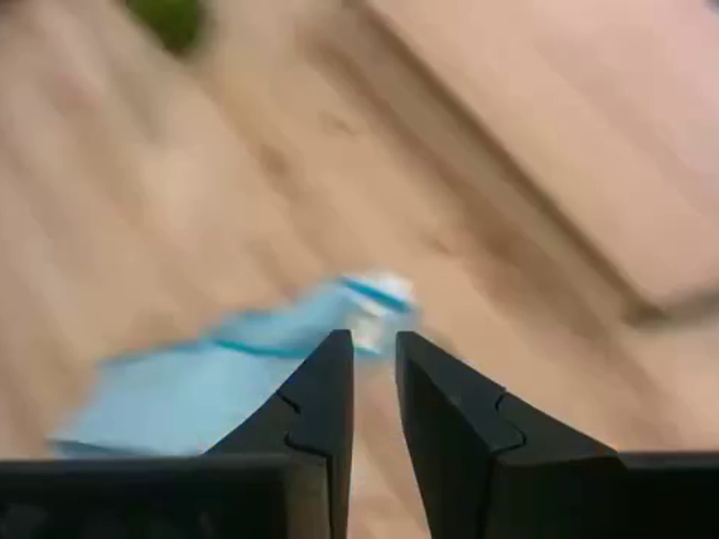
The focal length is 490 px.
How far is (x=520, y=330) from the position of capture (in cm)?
40.2

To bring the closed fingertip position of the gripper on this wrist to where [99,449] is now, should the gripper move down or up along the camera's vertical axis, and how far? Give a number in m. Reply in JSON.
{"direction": "down", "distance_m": 0.106}

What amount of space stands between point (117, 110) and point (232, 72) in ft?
0.403

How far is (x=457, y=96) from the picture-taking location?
39.8 cm

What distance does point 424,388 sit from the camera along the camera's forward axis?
0.086 meters

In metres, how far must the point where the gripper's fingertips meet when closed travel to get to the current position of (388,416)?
0.301

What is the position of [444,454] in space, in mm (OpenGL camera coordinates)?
(13, -30, -79)

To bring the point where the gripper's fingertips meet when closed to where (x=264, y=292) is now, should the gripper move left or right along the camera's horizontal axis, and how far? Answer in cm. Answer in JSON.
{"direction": "left", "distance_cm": 8.9}

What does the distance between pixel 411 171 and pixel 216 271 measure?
19.5 cm

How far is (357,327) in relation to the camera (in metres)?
0.393

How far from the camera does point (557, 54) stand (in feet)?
1.294

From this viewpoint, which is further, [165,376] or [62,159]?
[62,159]

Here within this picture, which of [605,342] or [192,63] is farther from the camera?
[192,63]

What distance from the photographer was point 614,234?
1.182 feet

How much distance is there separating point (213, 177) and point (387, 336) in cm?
21.9

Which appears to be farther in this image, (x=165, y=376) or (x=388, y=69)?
(x=388, y=69)

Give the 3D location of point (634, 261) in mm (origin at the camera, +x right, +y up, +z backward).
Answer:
(196, 6, -355)

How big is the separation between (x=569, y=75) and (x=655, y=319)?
0.205 m

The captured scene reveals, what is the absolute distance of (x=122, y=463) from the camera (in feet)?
0.112

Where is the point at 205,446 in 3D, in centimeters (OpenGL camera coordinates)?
(-11.0, -12.7, -34.4)

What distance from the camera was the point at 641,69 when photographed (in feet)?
1.265

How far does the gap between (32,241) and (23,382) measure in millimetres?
132

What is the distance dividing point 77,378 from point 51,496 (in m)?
0.456

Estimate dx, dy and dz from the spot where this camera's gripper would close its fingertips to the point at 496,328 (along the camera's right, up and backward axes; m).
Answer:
(0.106, -0.030, -0.294)

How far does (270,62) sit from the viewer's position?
0.475 metres
